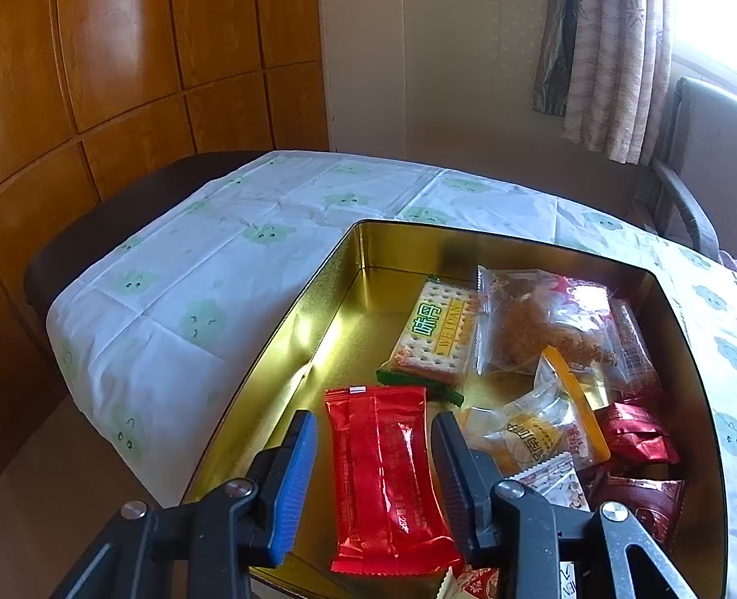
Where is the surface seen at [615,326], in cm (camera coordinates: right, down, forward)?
(17.7, 1.6, 21.2)

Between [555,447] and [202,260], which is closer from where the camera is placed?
[555,447]

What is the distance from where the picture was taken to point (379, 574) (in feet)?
0.437

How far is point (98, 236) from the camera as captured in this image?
1.591 ft

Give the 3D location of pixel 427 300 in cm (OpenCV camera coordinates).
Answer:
(4.5, 0.0, 26.8)

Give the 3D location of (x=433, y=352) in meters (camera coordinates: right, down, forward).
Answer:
(0.043, 0.034, 0.230)

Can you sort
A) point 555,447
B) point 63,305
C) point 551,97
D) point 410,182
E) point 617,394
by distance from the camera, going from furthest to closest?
point 551,97
point 410,182
point 63,305
point 617,394
point 555,447

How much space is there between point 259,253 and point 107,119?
0.857m

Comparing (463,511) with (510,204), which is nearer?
(463,511)

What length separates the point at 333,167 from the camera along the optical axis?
573 mm

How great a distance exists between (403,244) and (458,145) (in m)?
1.274

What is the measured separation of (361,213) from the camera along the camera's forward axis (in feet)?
1.424

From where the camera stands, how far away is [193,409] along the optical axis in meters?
0.230

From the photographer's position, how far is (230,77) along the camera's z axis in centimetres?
105.7

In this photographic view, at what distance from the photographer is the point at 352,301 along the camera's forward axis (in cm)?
30.7

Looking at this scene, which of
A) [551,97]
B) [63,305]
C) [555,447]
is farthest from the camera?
[551,97]

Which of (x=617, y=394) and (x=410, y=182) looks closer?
(x=617, y=394)

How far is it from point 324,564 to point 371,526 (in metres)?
0.038

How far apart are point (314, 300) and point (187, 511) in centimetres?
19.5

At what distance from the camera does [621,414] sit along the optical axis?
0.582ft

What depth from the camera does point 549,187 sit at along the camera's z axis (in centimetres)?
126.8

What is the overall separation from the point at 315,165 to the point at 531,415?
0.542 m

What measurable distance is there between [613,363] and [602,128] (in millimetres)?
989
